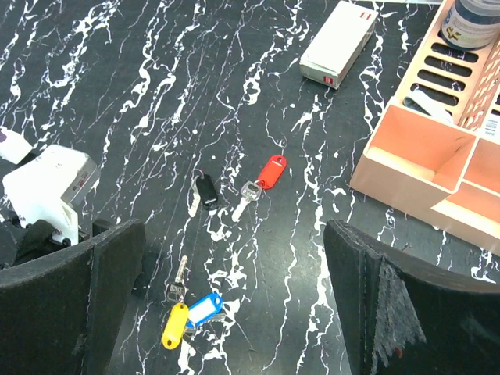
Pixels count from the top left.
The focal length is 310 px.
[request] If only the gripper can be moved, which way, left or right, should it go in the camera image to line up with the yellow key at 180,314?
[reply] Left
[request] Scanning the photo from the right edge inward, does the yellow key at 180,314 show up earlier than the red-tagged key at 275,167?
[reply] No
